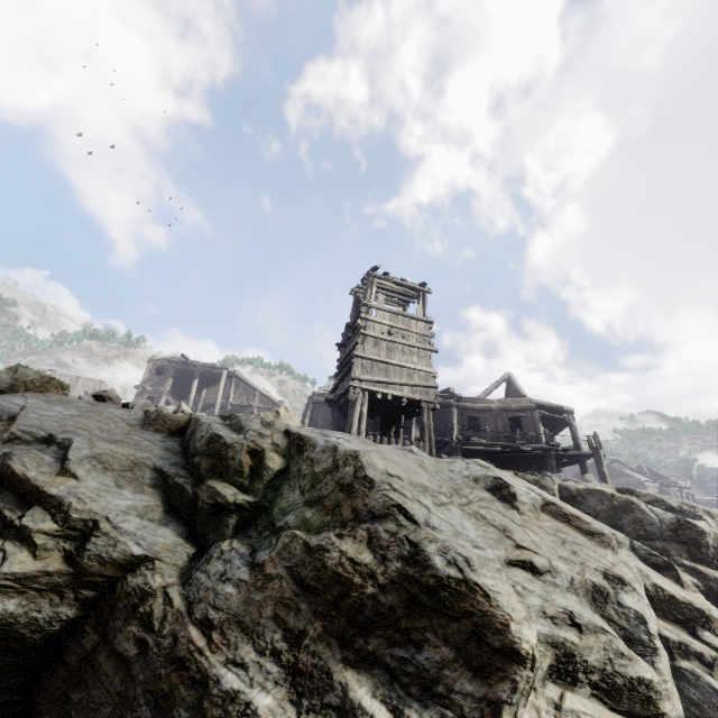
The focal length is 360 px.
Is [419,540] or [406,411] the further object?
[406,411]

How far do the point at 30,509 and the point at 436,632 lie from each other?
4.72 m

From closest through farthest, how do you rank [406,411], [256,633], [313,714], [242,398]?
[313,714], [256,633], [406,411], [242,398]

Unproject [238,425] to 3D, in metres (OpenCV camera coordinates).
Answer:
(-1.90, 1.05, 5.67)

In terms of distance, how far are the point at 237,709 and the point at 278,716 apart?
0.36 m

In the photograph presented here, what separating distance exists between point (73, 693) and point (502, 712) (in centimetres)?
432

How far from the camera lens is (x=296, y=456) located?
516cm

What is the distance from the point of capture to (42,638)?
388 cm

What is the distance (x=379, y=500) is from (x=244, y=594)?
1.65 m

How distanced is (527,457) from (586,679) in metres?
16.8

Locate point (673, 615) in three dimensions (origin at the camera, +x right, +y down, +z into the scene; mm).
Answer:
(5003, 4075, 5707)

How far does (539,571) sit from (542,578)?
81mm

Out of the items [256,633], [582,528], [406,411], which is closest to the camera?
[256,633]

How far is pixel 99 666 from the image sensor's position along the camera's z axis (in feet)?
12.3

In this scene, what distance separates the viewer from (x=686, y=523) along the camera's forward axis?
26.7ft

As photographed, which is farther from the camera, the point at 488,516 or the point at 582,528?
the point at 582,528

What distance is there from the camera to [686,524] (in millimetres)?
8141

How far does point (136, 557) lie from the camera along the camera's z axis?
4148 millimetres

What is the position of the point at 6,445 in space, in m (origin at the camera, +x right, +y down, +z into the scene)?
(-4.68, 1.15, 4.77)

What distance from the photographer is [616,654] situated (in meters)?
4.19

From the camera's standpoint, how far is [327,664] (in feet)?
10.6

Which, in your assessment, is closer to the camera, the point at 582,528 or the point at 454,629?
the point at 454,629

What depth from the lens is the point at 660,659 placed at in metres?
4.61
